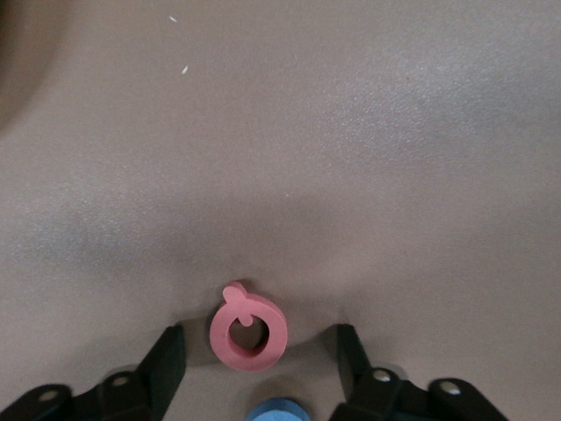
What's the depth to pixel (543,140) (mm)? Pixel (543,140) sits 139 mm from the camera.
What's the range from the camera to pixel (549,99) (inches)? Pixel (549,99) lies at roughly 5.4 in from the camera.
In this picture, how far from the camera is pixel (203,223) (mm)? In this image, the depth of pixel (203,223) is roughly 147 mm.
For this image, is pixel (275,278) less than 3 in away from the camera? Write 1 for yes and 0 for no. 0
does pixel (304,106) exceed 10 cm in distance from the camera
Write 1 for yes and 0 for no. 1
